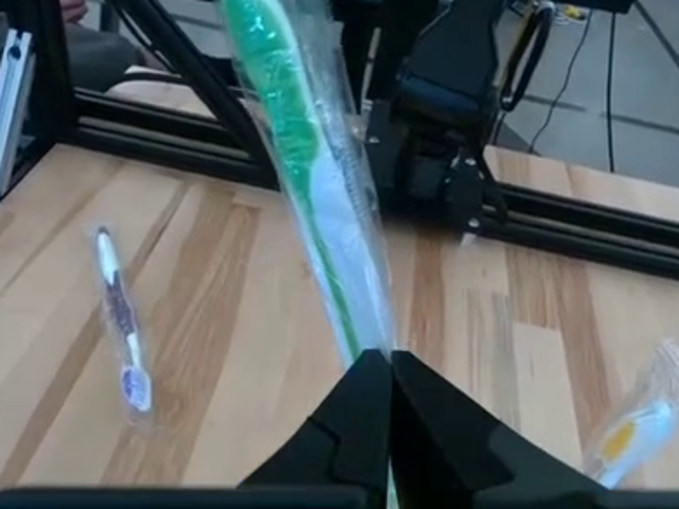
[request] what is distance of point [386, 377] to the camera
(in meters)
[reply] 0.090
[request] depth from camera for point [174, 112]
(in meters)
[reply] 0.592
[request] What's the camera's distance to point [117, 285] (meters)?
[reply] 0.426
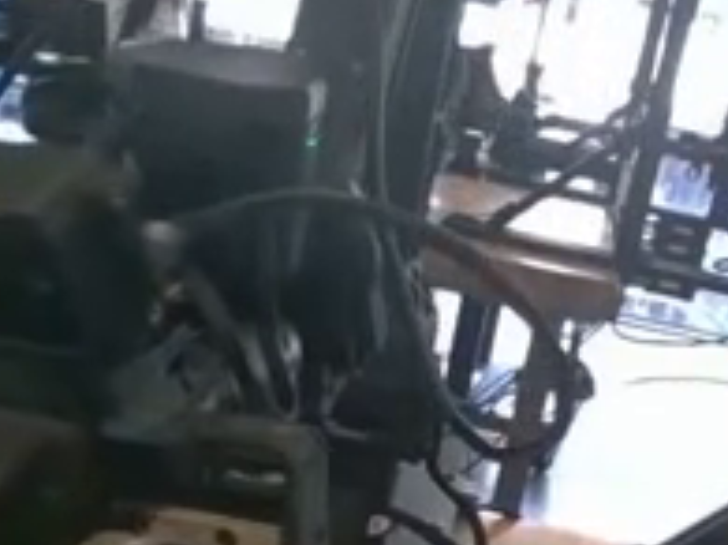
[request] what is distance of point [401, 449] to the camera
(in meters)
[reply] 0.628
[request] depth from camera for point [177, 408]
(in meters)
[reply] 0.337
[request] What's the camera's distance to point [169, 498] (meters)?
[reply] 0.300
